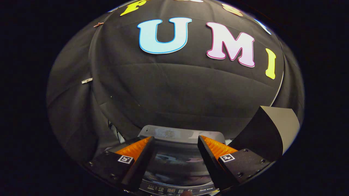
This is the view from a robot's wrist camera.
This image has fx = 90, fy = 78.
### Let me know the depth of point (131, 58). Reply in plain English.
0.451 meters from the camera.

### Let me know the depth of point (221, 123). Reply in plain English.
0.725 meters from the camera.

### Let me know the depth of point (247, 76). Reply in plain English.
0.442 meters from the camera.

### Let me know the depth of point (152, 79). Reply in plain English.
0.534 meters from the camera.

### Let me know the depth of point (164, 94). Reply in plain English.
0.597 meters from the camera.

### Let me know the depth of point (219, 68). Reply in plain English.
0.454 meters from the camera.

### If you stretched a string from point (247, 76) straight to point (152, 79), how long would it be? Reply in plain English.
About 0.646 meters, straight-line.

